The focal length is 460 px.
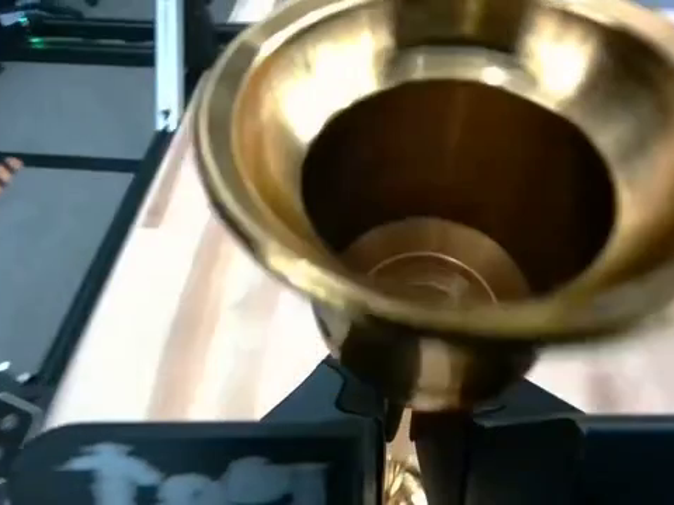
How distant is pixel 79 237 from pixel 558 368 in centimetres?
148.5

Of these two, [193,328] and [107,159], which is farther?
[107,159]

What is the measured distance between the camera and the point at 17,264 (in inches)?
54.76

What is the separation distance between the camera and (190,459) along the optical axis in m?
0.03

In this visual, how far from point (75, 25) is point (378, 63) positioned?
0.63 metres

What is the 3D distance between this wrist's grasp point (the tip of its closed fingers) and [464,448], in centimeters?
4.6

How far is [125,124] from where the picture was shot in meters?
1.74

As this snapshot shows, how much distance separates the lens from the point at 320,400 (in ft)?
0.20

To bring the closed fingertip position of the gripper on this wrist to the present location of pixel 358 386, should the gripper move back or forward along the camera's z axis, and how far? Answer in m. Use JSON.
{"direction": "back", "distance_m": 0.040}

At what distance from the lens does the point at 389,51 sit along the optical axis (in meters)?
0.08

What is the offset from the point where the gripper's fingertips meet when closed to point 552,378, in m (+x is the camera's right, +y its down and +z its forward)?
(0.137, 0.071, 0.208)

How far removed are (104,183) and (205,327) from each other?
144.5 centimetres

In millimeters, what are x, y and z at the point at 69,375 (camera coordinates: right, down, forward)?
(-188, 86, 329)

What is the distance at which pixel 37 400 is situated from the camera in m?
0.30

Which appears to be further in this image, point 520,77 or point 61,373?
point 61,373

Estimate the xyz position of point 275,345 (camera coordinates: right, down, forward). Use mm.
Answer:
(-44, 68, 338)

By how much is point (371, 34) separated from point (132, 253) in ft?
1.18

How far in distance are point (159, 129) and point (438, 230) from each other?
17.90 inches

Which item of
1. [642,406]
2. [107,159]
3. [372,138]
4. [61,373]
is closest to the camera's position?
[372,138]

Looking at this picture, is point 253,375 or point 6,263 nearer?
point 253,375

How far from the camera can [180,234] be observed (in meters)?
0.40

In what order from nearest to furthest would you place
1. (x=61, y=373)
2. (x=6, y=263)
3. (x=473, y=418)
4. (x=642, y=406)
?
1. (x=473, y=418)
2. (x=642, y=406)
3. (x=61, y=373)
4. (x=6, y=263)

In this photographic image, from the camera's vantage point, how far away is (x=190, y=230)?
401 millimetres

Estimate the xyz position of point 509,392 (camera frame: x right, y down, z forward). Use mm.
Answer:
(25, 20, 65)

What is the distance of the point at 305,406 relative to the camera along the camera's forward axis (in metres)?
0.06

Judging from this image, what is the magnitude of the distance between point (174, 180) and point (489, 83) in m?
0.40

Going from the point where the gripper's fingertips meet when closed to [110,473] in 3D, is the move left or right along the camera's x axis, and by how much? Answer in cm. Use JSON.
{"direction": "left", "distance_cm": 3.2}
